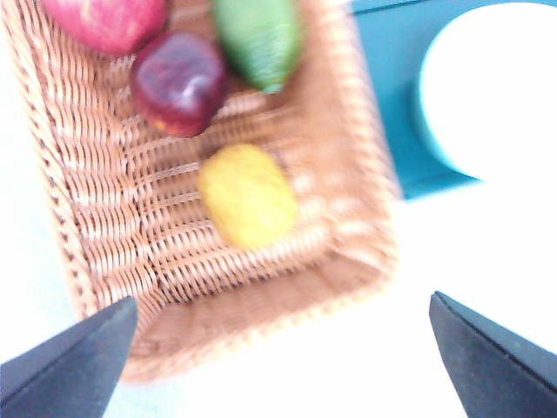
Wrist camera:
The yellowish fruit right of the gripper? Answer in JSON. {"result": false}
